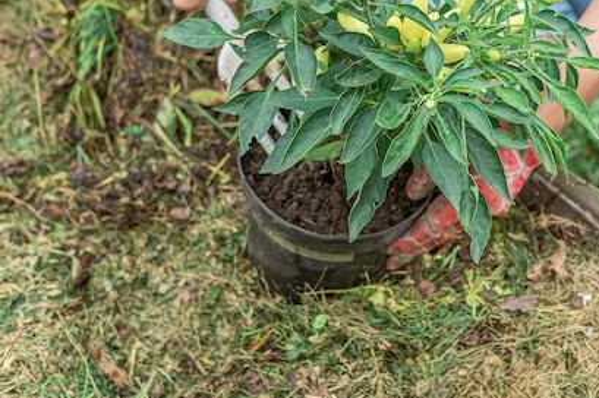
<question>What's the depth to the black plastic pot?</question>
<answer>4.6 ft</answer>
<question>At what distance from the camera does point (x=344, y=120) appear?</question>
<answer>4.0 ft</answer>
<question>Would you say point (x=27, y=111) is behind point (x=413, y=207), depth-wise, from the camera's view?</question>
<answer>Yep</answer>
